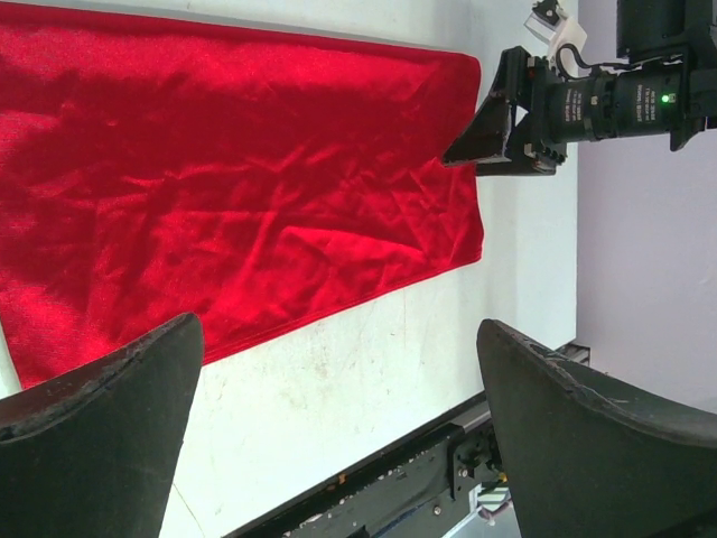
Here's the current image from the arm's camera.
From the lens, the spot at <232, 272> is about 35.7 centimeters away.
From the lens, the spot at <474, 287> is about 58.9 centimeters away.
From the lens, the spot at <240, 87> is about 35.1 centimeters away.
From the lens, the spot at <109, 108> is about 29.0 centimeters away.
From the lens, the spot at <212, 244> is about 34.4 centimeters away.
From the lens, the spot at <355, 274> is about 44.5 centimeters away.
